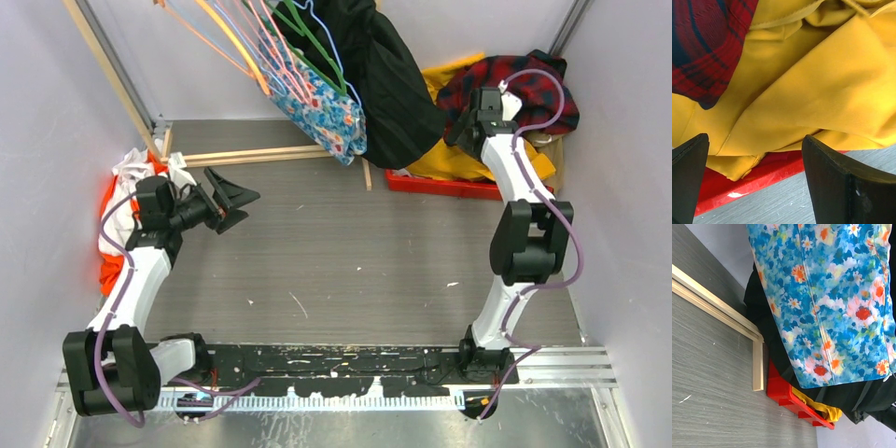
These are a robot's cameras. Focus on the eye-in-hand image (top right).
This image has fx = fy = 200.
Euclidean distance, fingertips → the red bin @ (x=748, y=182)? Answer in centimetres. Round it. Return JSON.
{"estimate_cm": 10}
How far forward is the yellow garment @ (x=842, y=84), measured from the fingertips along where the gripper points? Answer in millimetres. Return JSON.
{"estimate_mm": 38}
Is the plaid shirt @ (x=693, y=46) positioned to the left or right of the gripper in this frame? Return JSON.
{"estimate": "left"}
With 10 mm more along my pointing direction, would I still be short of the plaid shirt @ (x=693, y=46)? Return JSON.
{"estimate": true}
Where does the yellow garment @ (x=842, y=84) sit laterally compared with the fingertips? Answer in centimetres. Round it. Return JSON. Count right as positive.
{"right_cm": 7}
